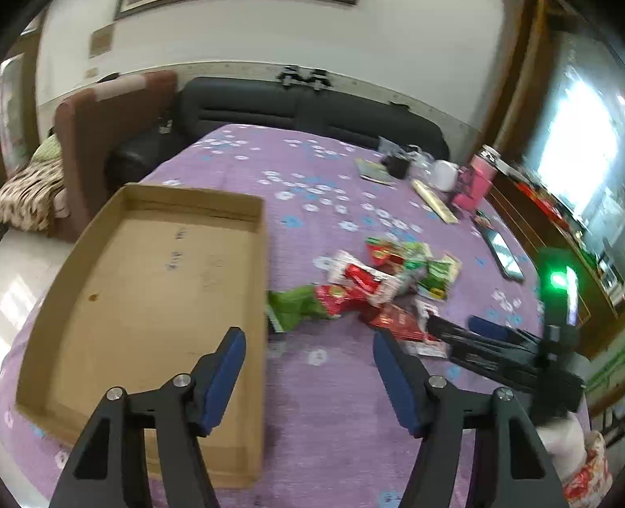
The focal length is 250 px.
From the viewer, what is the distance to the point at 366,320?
0.793 feet

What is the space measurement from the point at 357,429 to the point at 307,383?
5.7 cm

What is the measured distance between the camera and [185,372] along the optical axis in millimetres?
155

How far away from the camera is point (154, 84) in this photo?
3.326ft

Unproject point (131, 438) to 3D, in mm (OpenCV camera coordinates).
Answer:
(-59, 59, 47)

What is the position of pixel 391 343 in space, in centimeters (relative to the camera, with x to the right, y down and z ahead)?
(3.4, 3.8, 9.8)

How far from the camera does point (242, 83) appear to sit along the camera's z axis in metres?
1.212

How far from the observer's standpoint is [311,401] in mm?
169

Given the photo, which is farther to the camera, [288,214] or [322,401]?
[288,214]

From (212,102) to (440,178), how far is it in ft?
4.450

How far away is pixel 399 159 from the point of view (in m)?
0.548

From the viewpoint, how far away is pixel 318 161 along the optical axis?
20.97 inches

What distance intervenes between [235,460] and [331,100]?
1579 millimetres

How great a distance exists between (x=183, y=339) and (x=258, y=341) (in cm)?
6.6

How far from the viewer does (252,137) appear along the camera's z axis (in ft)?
1.875

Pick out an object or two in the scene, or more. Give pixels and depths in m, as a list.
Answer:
- snack packets [377,288]: 0.243 m

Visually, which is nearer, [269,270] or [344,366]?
[344,366]

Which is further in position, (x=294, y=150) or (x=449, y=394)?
(x=294, y=150)
